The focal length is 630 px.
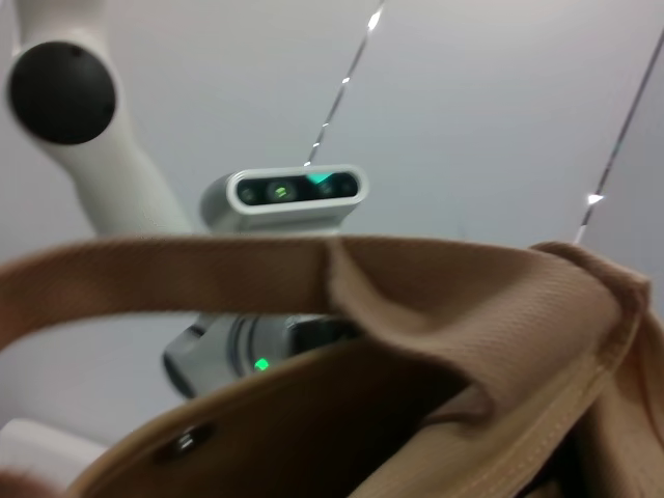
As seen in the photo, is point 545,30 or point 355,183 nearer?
point 355,183

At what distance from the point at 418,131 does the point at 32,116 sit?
0.562 metres

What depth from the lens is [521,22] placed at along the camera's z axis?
87.4 centimetres

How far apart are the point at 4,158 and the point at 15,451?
32.7cm

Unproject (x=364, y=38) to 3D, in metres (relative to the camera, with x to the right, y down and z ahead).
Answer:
(0.033, -0.276, 0.822)

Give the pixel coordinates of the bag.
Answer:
[415,415]

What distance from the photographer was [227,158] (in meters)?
0.787

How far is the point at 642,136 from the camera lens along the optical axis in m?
0.892

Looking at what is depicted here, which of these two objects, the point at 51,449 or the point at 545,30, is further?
the point at 545,30

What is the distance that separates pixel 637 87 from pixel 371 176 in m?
0.424

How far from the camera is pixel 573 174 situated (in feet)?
2.974

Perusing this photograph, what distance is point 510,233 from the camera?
889mm

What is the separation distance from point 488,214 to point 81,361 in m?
0.561

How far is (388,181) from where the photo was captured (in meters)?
0.841

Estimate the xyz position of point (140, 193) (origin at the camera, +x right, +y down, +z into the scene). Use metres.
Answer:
(-0.128, -0.037, 0.407)

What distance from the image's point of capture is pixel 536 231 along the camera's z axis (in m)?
0.898

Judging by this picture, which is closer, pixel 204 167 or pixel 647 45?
pixel 204 167

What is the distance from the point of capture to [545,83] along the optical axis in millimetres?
888
